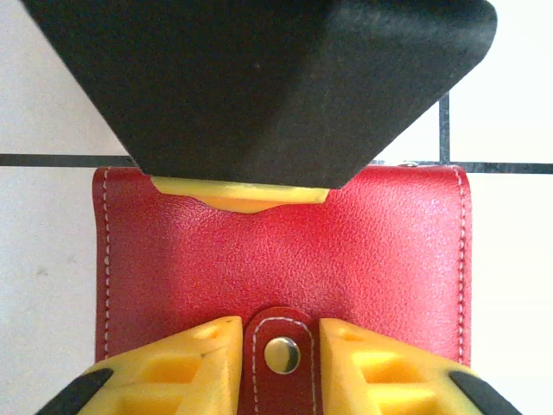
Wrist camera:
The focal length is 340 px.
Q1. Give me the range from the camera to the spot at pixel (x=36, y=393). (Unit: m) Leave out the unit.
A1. 0.106

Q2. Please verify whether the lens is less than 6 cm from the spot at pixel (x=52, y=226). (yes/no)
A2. no

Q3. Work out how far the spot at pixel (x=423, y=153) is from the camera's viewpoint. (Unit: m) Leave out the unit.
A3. 0.116

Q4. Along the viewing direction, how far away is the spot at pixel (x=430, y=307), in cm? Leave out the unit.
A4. 9.3

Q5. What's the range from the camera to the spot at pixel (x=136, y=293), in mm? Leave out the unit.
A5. 91

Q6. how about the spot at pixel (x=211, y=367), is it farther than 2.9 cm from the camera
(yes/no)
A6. yes

